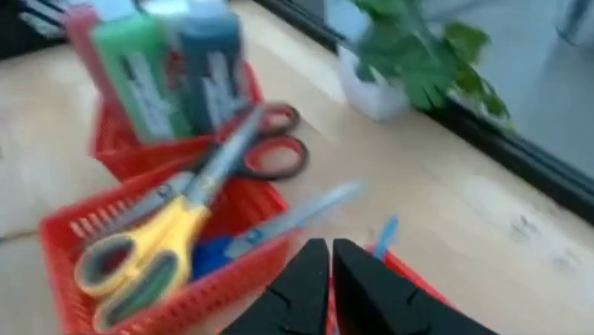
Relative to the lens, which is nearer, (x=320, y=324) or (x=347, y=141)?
(x=320, y=324)

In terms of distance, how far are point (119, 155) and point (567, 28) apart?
286.8cm

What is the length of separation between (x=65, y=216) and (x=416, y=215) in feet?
0.886

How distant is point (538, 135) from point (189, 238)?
72.35 inches

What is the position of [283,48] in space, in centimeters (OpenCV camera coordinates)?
(-1.9, -16.5, 56.6)

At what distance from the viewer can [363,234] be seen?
12.79 inches

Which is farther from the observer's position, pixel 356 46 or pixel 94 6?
pixel 356 46

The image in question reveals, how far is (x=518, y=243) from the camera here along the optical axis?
0.314 m

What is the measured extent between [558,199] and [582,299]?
0.310 feet

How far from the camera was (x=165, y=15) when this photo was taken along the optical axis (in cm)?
31.3

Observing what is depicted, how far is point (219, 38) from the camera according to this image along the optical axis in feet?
0.967

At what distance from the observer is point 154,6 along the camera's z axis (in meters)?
0.317

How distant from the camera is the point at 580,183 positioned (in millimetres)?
336

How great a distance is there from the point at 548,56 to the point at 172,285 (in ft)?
8.264

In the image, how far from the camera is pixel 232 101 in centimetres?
33.1

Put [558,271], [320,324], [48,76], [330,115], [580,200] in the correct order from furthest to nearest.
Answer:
[48,76] > [330,115] > [580,200] > [558,271] > [320,324]

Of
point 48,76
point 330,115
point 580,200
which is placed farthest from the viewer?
point 48,76

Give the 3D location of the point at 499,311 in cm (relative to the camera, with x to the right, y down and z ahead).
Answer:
(13.8, 9.9, 27.3)

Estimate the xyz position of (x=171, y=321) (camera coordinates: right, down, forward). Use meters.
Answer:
(-0.078, 0.096, 0.245)

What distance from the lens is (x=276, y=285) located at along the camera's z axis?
0.247ft

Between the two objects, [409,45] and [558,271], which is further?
[409,45]

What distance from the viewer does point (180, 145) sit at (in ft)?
1.084

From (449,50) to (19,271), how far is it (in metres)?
0.402
